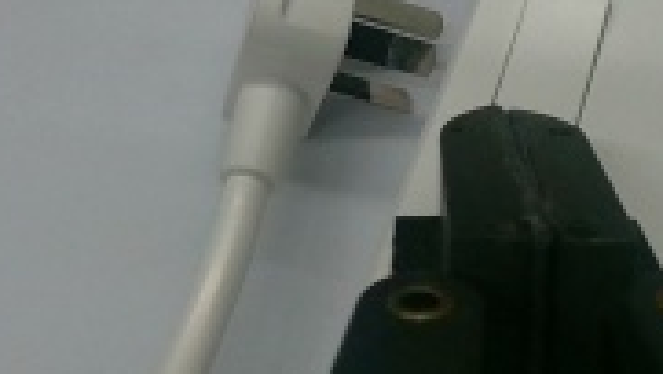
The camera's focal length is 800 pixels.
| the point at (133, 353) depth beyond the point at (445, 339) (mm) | 76 |
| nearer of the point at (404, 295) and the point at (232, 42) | point at (404, 295) |
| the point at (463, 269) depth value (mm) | 74 |
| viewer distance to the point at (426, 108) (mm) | 155 |
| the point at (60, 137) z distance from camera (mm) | 167 |
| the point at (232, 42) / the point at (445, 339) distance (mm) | 120 |
